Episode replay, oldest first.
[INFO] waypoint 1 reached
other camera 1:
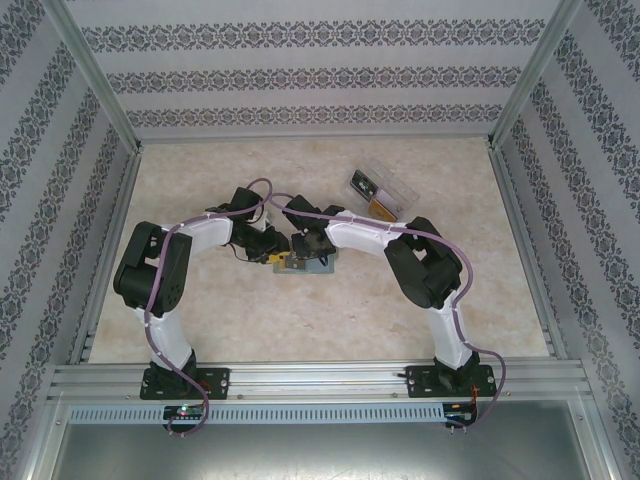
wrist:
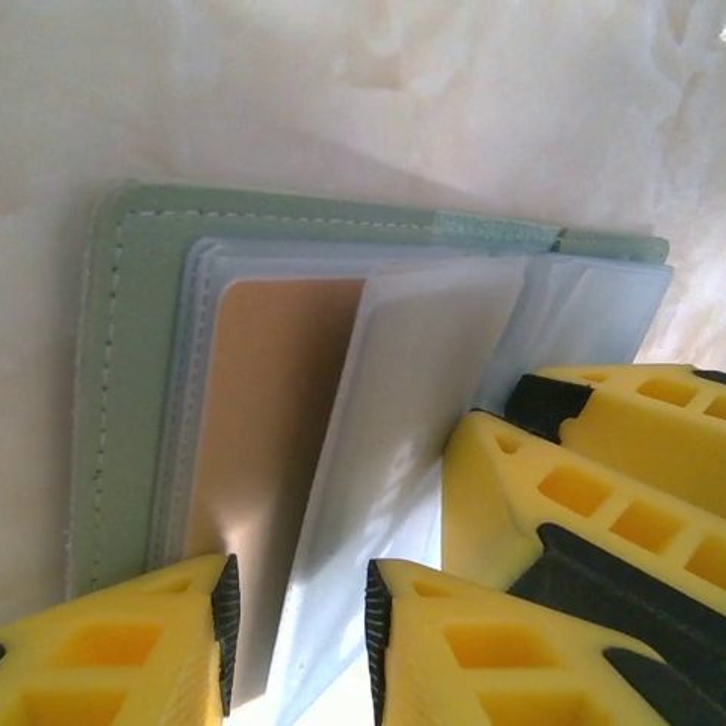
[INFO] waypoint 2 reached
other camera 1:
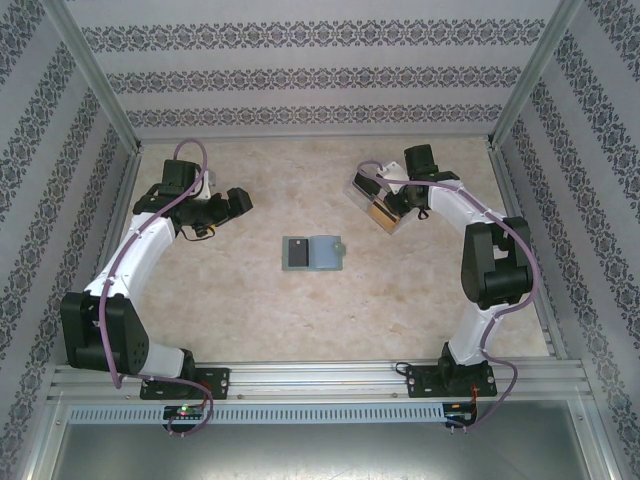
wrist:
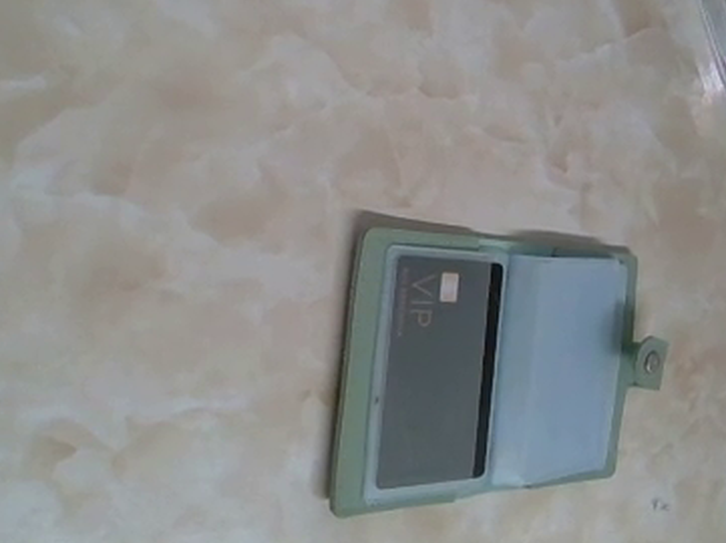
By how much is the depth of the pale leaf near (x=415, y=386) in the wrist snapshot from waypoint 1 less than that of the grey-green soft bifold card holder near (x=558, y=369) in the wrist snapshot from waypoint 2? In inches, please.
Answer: 8.9 inches
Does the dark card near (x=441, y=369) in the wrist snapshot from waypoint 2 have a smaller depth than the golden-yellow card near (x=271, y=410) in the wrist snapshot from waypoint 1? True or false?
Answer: false
